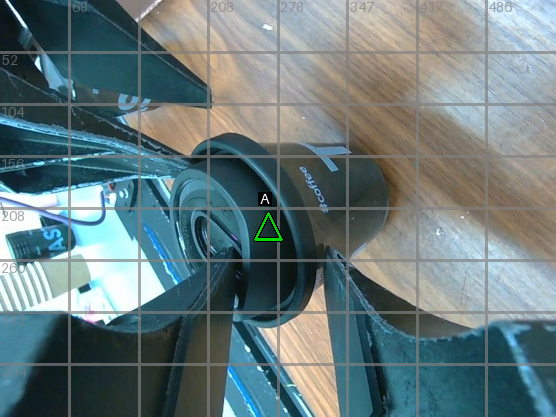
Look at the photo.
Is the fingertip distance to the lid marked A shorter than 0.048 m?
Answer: Yes
